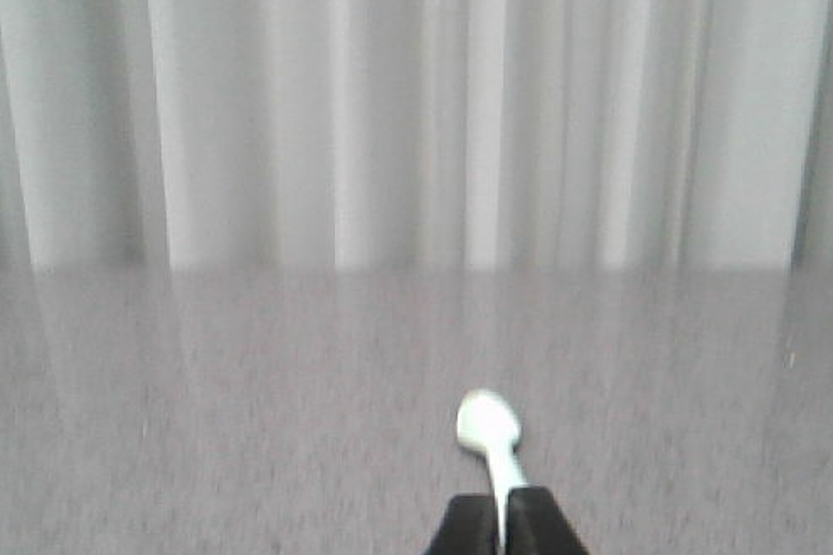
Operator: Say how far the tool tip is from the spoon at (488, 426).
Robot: About 0.312 metres.
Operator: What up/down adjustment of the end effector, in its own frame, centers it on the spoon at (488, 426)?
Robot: 0.130 metres down.
